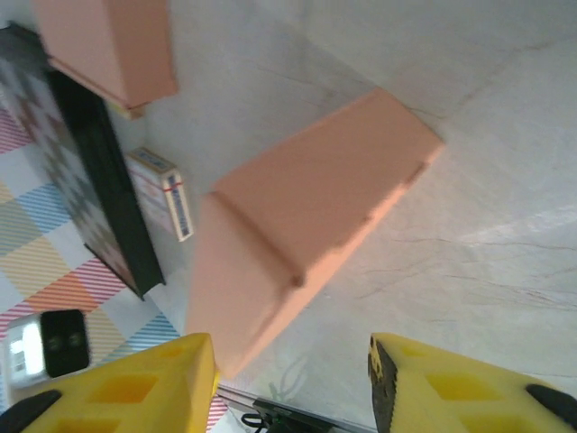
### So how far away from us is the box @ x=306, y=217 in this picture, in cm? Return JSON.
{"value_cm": 11.0}

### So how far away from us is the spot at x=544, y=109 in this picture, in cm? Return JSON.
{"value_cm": 12.6}

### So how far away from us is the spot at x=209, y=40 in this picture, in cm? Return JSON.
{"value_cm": 21.7}

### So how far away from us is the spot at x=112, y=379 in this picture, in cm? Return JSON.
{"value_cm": 7.0}

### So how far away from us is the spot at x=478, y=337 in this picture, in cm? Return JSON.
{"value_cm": 20.3}

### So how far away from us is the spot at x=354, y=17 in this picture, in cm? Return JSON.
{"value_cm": 15.3}

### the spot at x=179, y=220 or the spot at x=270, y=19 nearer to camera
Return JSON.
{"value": "spot at x=270, y=19"}

